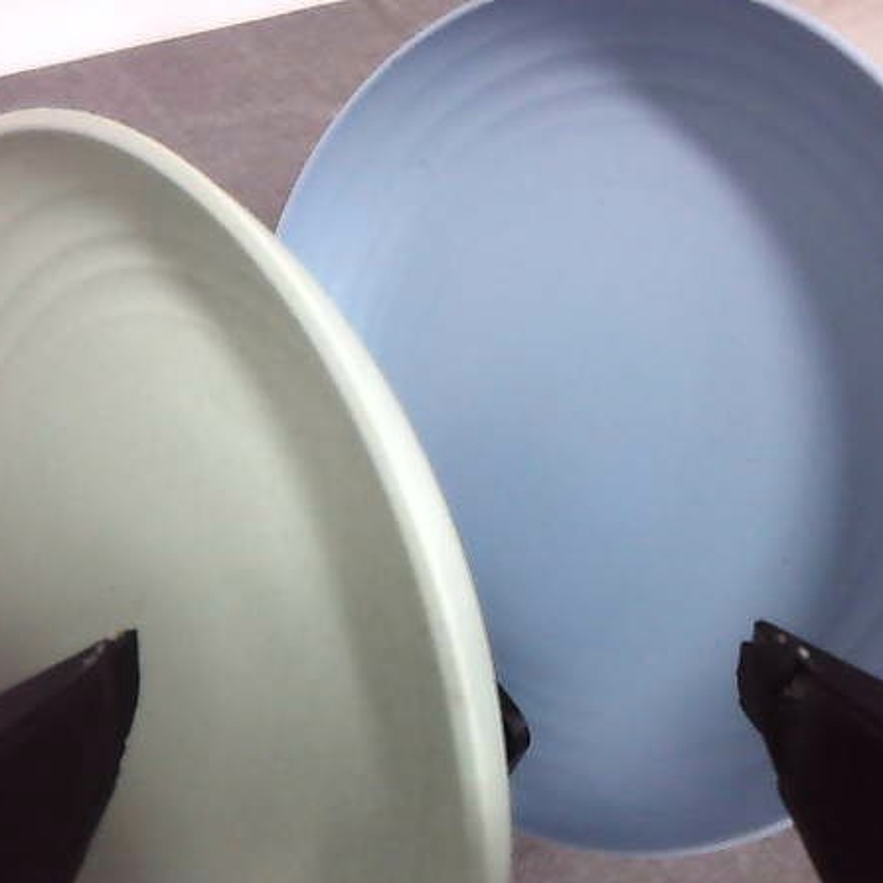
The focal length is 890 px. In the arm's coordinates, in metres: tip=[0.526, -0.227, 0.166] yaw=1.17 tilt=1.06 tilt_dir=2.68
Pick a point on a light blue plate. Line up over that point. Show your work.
Light blue plate: pixel (690, 415)
Where the gripper would land: (444, 656)
Error right in the picture ≈ 0.059 m
Error up in the picture ≈ 0.078 m
Picture right, in the arm's axes = (cos(yaw), sin(yaw)) = (cos(1.17), sin(1.17)) = (0.390, 0.921)
Picture up, in the arm's axes = (-sin(yaw), cos(yaw)) = (-0.921, 0.390)
Move = error right × picture right + error up × picture up = 0.059 × (0.390, 0.921) + 0.078 × (-0.921, 0.390) = (-0.049, 0.085) m
Target = tip + move = (0.526, -0.227) + (-0.049, 0.085) = (0.477, -0.142) m
Length of the move = √((-0.049)² + 0.085²) = 0.098 m
Lined up before moving (within 0.02 m)? 0.098 ≥ 0.02, so no
